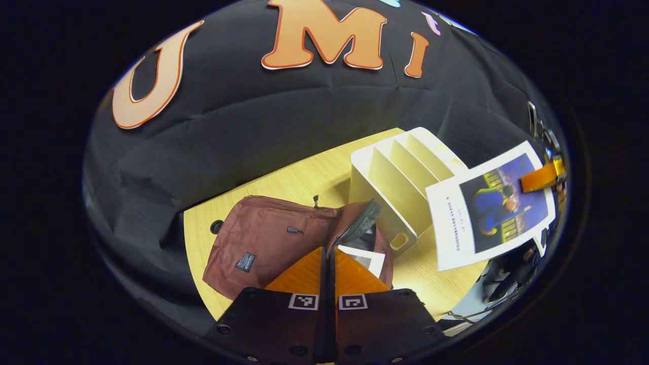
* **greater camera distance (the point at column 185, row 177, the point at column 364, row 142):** point at column 364, row 142
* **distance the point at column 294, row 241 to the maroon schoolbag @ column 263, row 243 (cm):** 7.3
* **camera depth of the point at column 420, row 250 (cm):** 35.6
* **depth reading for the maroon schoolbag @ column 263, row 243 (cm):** 33.6
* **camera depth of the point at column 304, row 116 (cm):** 43.9
